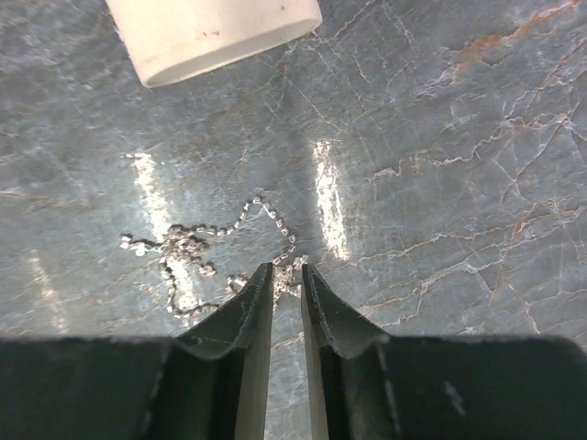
camera range to point 544,309:
193 millimeters
viewer distance to point 281,254:
177 millimeters
viewer distance to point 458,262:
183 millimeters
point 581,247 z-depth:
184 millimeters
measured depth of point 92,188:
164 millimeters
